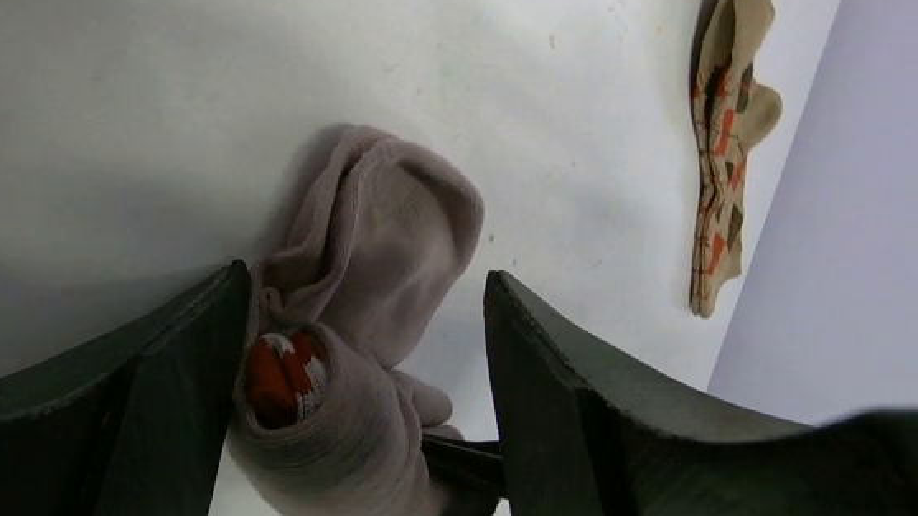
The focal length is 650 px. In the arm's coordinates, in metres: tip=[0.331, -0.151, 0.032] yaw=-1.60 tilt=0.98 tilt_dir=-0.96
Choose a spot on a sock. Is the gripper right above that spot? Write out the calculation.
Sock: pixel (285, 375)
Going straight down, the gripper lands at: (334, 270)
Gap right in the image ≈ -0.025 m
Gap up in the image ≈ -0.012 m
Image right, in the arm's axes = (cos(yaw), sin(yaw)) = (cos(-1.60), sin(-1.60)) = (-0.029, -1.000)
Image up, in the arm's axes = (-sin(yaw), cos(yaw)) = (1.000, -0.029)
Move = gap right × image right + gap up × image up = -0.025 × (-0.029, -1.000) + (-0.012) × (1.000, -0.029) = (-0.011, 0.025) m
New position = tip + move = (0.331, -0.151) + (-0.011, 0.025) = (0.320, -0.126) m
Length of the move = √((-0.011)² + 0.025²) = 0.027 m
Lined up (within 0.02 m)? 0.027 ≥ 0.02, so no
